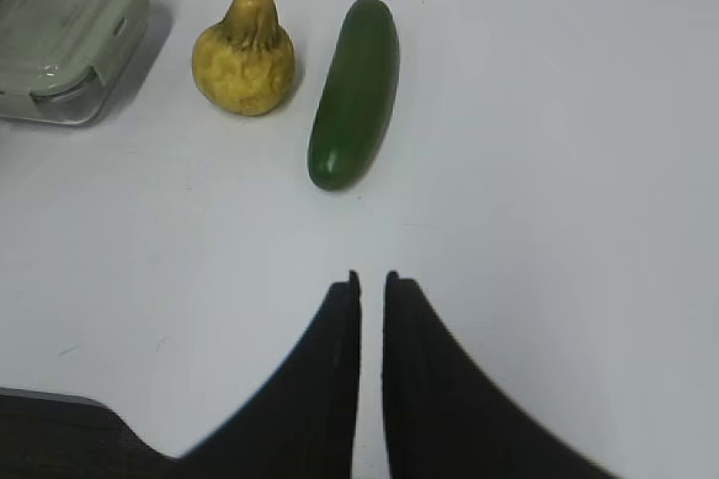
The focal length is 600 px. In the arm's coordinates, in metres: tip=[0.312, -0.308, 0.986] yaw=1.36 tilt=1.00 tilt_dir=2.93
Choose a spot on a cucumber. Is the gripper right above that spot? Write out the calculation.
Cucumber: at (355, 106)
Going straight down, the gripper lands at: (363, 478)
Offset right in the image ~ -0.003 m
Offset up in the image ~ 0.220 m
Image right, in the arm's axes = (cos(yaw), sin(yaw)) = (cos(1.36), sin(1.36)) = (0.209, 0.978)
Image up, in the arm's axes = (-sin(yaw), cos(yaw)) = (-0.978, 0.209)
Move = offset right * image right + offset up * image up = -0.003 * (0.209, 0.978) + 0.220 * (-0.978, 0.209) = (-0.216, 0.043) m
Goal = tip + move = (0.312, -0.308) + (-0.216, 0.043) = (0.096, -0.265) m
Distance to move = sqrt((-0.216)**2 + 0.043**2) = 0.220 m
Lined up (within 0.02 m)? 0.220 >= 0.02, so no
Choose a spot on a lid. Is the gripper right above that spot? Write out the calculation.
Lid: at (46, 24)
Going straight down, the gripper lands at: (363, 478)
Offset right in the image ~ -0.214 m
Offset up in the image ~ 0.283 m
Image right, in the arm's axes = (cos(yaw), sin(yaw)) = (cos(1.36), sin(1.36)) = (0.209, 0.978)
Image up, in the arm's axes = (-sin(yaw), cos(yaw)) = (-0.978, 0.209)
Move = offset right * image right + offset up * image up = -0.214 * (0.209, 0.978) + 0.283 * (-0.978, 0.209) = (-0.321, -0.150) m
Goal = tip + move = (0.312, -0.308) + (-0.321, -0.150) = (-0.009, -0.458) m
Distance to move = sqrt((-0.321)**2 + (-0.150)**2) = 0.354 m
Lined up (within 0.02 m)? 0.354 >= 0.02, so no
